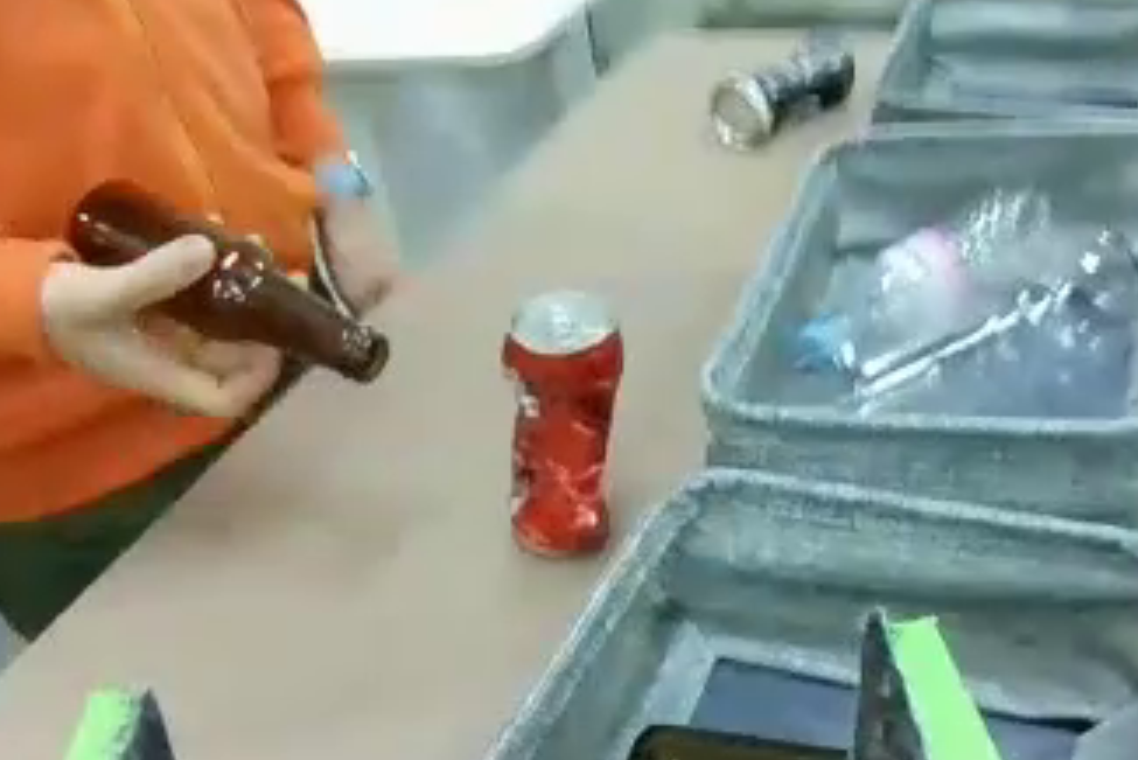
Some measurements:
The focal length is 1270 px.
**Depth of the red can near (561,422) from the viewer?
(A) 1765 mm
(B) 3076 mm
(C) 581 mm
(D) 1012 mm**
C

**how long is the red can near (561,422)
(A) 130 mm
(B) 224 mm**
A

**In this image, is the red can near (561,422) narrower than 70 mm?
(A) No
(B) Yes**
B

